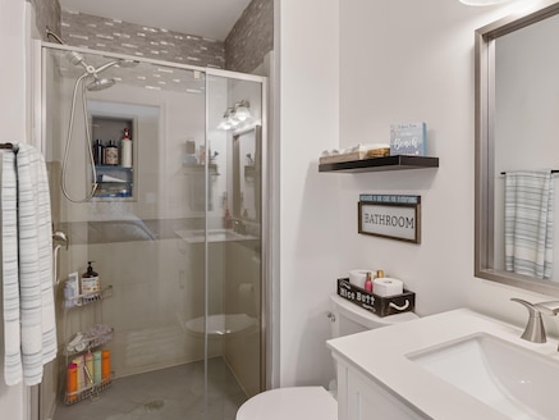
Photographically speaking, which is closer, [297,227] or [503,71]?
[503,71]

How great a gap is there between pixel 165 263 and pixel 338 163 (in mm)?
1145

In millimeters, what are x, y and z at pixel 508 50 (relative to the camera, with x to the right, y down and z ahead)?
(757, -527, 1089)

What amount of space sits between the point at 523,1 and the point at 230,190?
5.19 feet

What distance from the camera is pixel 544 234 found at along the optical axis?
1.03 meters

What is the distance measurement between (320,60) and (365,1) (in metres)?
0.37

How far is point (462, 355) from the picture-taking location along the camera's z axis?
101cm

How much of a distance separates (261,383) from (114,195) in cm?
129

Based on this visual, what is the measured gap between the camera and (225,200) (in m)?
2.10

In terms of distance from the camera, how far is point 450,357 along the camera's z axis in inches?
38.9

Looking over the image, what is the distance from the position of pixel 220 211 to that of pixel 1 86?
1058mm

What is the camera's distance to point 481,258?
46.1 inches

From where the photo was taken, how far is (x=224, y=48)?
2992 millimetres

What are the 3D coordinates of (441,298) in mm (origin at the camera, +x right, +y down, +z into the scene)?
(638, 346, 1357)

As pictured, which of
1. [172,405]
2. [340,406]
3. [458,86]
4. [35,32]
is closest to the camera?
[340,406]

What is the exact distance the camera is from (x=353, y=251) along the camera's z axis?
191 cm

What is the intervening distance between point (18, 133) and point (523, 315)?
1955mm

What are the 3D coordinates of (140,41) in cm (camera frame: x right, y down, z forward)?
(-99, -123, 276)

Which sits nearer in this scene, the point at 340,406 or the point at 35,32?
the point at 340,406

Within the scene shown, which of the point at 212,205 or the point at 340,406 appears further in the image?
the point at 212,205

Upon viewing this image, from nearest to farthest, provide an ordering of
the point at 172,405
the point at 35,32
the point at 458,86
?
the point at 458,86
the point at 35,32
the point at 172,405

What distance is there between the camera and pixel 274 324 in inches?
78.8

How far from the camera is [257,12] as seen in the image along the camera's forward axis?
7.22ft
